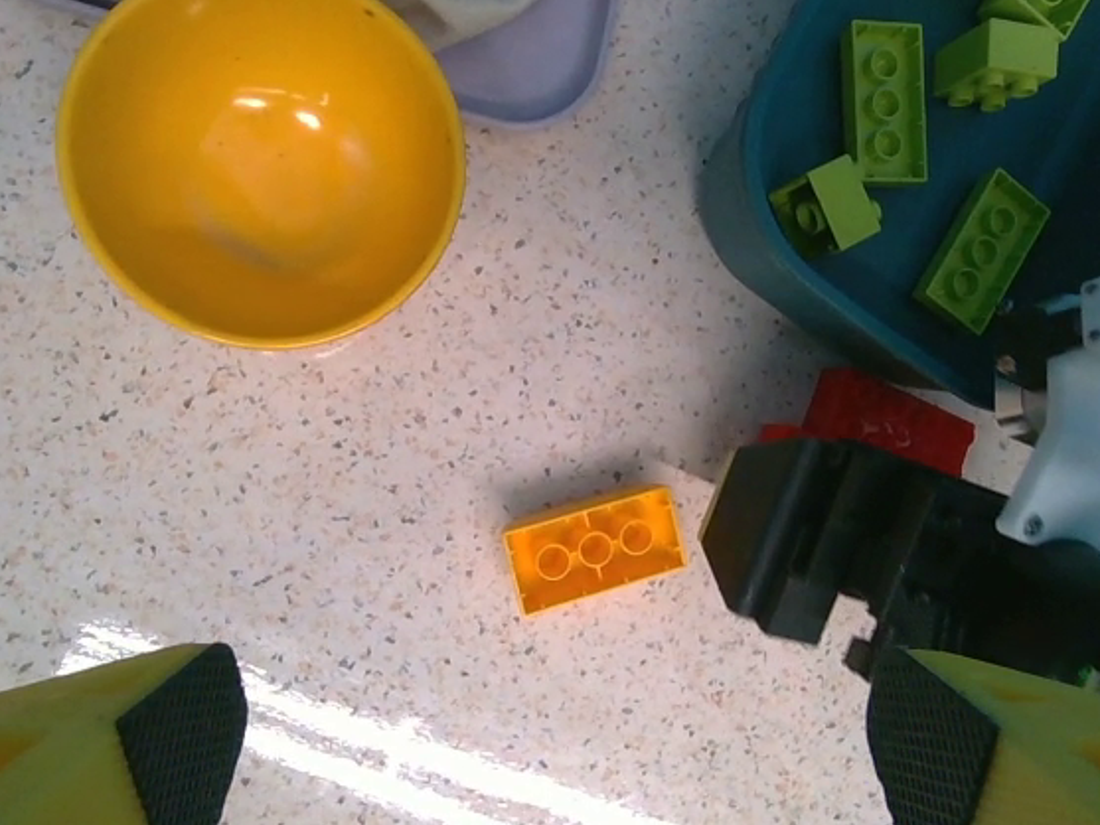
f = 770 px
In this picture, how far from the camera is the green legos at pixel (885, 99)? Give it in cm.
30.9 centimeters from the camera.
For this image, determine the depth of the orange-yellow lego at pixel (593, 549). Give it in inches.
Close to 11.0 inches.
